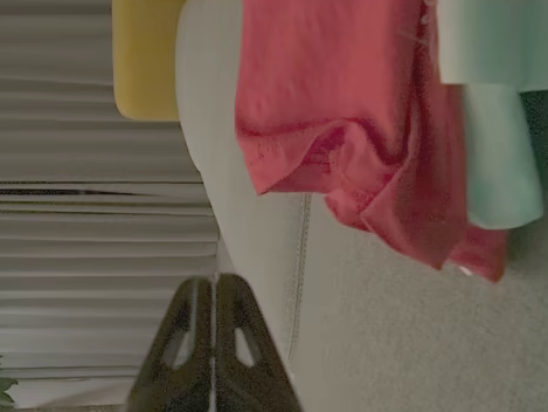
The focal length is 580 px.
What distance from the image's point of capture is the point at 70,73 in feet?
11.508

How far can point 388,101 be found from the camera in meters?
0.165

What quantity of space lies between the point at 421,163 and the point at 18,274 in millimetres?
4066

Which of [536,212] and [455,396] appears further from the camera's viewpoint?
[455,396]

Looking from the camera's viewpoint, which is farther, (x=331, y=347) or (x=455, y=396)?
(x=331, y=347)

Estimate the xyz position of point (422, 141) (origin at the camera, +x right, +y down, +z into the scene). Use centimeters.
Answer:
(4.1, -1.8, 16.6)

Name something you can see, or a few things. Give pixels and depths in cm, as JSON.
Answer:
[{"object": "garment", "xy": [359, 13], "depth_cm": 17.8}]

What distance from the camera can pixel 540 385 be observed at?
169 millimetres

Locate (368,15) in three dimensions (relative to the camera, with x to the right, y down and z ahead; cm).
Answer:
(2.6, -5.4, 17.1)

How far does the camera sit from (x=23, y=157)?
3584 millimetres

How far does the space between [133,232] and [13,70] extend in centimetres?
126.6

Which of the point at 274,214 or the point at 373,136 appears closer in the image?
the point at 373,136

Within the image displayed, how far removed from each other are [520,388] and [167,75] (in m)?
2.759

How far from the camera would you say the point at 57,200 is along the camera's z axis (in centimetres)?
369.8

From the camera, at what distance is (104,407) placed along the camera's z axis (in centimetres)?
337.5

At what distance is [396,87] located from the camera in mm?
163

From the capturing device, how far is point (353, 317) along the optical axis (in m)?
0.301

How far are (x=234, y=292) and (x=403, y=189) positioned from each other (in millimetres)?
80
